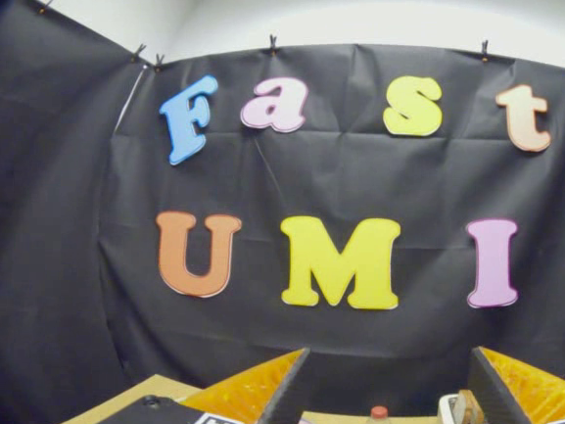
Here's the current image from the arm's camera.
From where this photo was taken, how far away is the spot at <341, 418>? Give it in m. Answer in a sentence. Relative to the camera, the spot at <341, 418> sits at a depth of 0.717 m.
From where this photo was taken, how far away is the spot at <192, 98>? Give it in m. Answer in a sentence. Relative to the camera, the spot at <192, 98> sits at a depth of 1.203 m.
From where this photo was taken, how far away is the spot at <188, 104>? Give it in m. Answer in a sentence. Relative to the camera, the spot at <188, 104> sits at a depth of 1.195 m.
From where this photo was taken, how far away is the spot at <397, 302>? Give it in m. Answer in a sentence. Relative to the camera, the spot at <397, 302> sits at a depth of 0.837 m.
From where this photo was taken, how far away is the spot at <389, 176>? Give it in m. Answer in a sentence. Relative to the camera, the spot at <389, 176> sits at a depth of 0.912 m.
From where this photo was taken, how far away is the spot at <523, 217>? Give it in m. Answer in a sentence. Relative to the camera, the spot at <523, 217> sits at a depth of 0.743 m.
